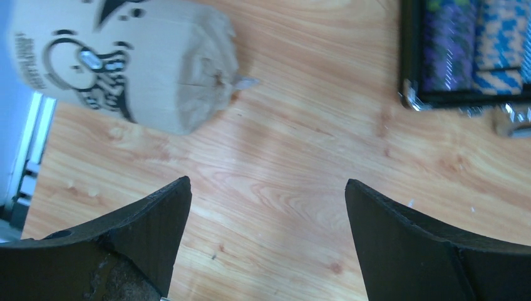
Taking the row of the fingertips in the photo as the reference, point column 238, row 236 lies below it.
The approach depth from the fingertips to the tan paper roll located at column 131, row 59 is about 2.9 inches.
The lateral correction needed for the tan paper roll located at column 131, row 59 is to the left.
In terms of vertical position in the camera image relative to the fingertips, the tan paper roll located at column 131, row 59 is further up.
